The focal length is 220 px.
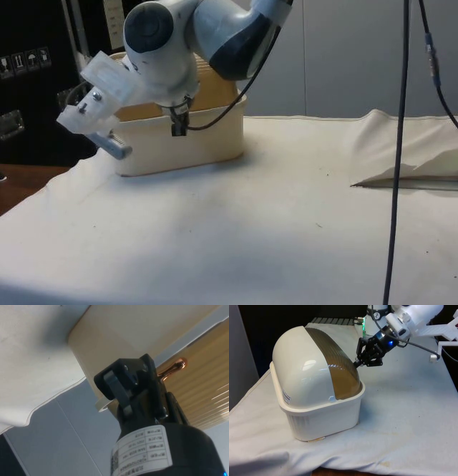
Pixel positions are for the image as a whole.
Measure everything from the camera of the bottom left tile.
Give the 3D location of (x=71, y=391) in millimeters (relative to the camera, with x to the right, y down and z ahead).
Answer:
(-272, -16, 1360)

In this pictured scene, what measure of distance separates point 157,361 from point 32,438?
4.337 ft

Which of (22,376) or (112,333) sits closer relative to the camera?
(112,333)

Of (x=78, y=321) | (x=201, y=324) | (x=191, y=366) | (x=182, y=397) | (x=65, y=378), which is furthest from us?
(x=65, y=378)

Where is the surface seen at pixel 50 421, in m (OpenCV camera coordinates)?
(-0.414, 0.169, 1.385)

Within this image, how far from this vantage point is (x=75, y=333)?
0.359m

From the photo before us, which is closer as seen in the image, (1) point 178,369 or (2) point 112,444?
(1) point 178,369

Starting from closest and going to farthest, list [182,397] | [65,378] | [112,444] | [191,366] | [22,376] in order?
[191,366]
[182,397]
[22,376]
[65,378]
[112,444]

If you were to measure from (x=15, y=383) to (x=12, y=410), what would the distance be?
0.169 metres

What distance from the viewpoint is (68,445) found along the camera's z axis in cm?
137.1

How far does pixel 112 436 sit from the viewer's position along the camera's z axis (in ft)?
4.362

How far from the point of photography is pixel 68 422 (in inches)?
53.89

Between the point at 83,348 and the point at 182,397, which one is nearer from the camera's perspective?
the point at 182,397

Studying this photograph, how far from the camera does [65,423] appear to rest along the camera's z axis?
4.499 ft

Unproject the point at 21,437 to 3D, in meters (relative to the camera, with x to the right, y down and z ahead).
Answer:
(-0.603, 0.276, 1.416)

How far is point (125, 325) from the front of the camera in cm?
29.3

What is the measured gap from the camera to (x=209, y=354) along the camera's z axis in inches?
9.92

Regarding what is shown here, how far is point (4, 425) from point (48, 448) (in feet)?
2.544

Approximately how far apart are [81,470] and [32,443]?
1.200 ft

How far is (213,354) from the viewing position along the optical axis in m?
0.251

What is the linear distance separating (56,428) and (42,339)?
110.8 cm

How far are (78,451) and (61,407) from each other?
293mm

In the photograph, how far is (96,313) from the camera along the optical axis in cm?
32.4
